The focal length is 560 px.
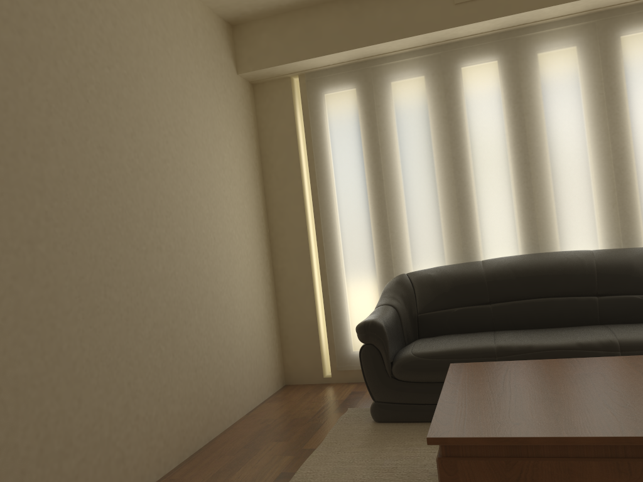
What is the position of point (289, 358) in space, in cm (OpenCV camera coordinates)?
(-27, 100, 474)

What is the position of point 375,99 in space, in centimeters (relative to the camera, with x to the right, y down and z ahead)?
(44, -113, 446)

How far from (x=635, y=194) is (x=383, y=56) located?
2132 mm

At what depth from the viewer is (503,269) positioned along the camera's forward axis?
3.85 meters

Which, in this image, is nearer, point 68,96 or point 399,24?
point 68,96

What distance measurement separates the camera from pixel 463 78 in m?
4.26

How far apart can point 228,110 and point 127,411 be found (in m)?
2.40

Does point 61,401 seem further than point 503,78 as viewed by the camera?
No

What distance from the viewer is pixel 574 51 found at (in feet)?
13.2

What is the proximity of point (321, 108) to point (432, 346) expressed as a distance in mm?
2197

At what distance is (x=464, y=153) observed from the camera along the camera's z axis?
4.27 metres

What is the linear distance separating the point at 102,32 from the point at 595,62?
330cm

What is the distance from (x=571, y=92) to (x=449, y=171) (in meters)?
1.01

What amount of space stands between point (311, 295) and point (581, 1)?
2.93m

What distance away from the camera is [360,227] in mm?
4523

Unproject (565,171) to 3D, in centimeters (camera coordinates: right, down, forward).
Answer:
(178, -51, 406)

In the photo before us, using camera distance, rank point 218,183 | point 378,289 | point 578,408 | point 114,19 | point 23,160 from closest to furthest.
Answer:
point 578,408
point 23,160
point 114,19
point 218,183
point 378,289

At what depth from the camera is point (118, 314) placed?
2793 millimetres

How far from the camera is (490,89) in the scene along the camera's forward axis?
13.8 feet

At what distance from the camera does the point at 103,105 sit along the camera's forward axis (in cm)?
286

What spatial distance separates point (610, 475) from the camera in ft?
5.44

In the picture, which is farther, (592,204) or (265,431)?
(592,204)

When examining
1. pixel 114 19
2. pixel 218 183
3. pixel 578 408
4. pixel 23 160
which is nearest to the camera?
pixel 578 408
